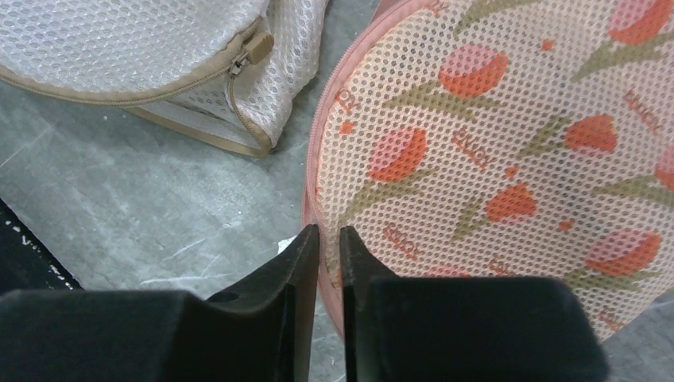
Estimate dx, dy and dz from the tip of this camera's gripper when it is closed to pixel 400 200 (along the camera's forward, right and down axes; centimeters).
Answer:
(0.4, 3.1, -1.4)

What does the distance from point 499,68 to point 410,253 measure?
0.289 ft

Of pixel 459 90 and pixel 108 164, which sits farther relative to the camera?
pixel 108 164

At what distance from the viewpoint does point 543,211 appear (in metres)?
0.156

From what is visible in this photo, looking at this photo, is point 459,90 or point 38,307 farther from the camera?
point 459,90

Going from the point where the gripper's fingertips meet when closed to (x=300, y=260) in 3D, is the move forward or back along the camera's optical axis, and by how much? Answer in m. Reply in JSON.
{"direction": "back", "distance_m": 0.050}

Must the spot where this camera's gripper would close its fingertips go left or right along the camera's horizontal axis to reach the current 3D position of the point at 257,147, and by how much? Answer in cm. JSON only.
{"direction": "left", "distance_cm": 4.0}

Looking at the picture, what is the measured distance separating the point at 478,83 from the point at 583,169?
0.060 metres

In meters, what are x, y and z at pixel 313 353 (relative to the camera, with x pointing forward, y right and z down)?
(0.207, -0.018, 0.099)

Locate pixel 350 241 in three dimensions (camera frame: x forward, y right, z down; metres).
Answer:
(0.117, 0.002, 0.018)

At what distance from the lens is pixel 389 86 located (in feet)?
0.457

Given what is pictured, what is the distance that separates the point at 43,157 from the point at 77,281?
75mm

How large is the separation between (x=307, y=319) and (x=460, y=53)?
117 millimetres

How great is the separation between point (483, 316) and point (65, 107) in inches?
9.47

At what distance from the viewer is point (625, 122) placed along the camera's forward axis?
0.144 m

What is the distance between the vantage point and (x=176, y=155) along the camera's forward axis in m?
0.194

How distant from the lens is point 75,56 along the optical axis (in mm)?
148

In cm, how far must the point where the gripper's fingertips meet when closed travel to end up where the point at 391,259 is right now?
3.3

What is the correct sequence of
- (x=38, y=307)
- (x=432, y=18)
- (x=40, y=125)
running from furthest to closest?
1. (x=40, y=125)
2. (x=432, y=18)
3. (x=38, y=307)

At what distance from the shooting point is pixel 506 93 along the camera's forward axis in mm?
144

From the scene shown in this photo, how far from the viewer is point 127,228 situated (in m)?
0.200

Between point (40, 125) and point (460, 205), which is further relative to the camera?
point (40, 125)

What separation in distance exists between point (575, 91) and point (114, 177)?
0.779ft

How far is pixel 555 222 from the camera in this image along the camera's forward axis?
0.513ft

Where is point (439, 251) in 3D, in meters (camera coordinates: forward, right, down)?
(0.162, 0.045, 0.029)

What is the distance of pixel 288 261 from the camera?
0.100m

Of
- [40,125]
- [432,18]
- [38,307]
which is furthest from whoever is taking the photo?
[40,125]
